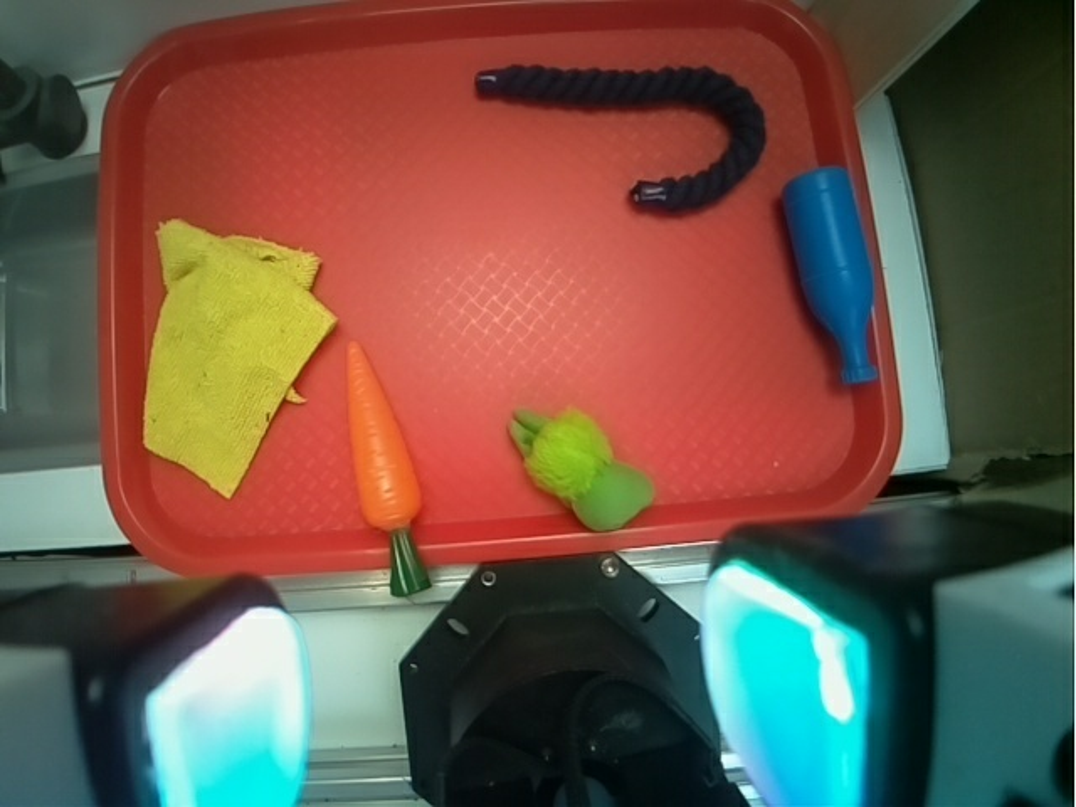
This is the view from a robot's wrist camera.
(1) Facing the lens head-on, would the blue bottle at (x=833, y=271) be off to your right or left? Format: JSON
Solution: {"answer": "left"}
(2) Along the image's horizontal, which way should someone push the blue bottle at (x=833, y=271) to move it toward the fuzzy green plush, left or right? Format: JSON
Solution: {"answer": "left"}
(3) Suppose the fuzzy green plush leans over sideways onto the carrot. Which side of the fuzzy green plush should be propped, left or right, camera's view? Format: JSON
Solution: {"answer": "left"}
